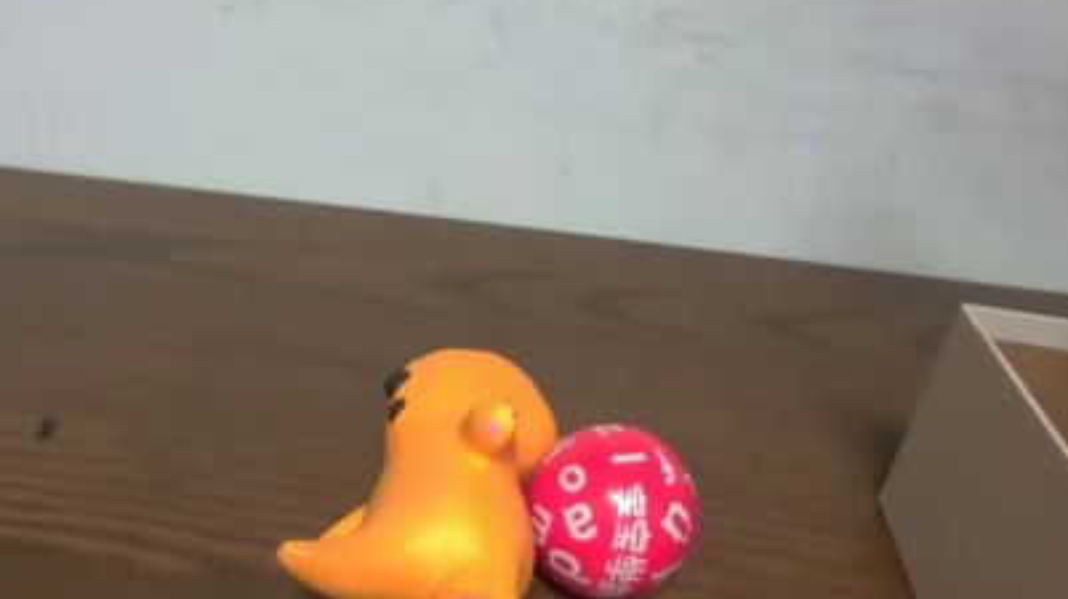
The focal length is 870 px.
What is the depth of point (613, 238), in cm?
61.7
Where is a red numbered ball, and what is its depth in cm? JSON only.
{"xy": [613, 496], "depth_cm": 29.2}
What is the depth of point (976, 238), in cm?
60.9
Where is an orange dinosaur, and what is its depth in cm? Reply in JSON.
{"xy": [422, 560], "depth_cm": 25.3}
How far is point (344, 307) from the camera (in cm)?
49.0
